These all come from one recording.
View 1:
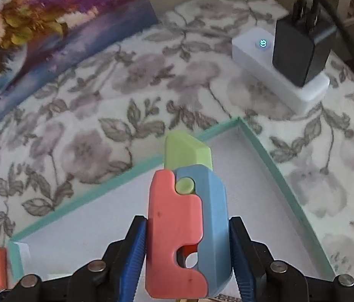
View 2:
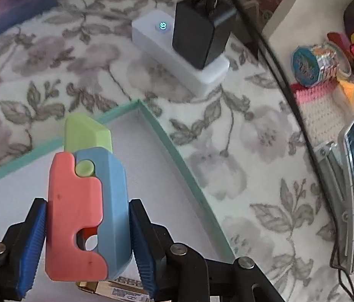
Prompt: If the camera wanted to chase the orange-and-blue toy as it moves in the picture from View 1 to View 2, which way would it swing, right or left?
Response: Left

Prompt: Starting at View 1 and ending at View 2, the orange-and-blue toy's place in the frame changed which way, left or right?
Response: Left

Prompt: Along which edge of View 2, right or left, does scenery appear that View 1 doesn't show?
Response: Right

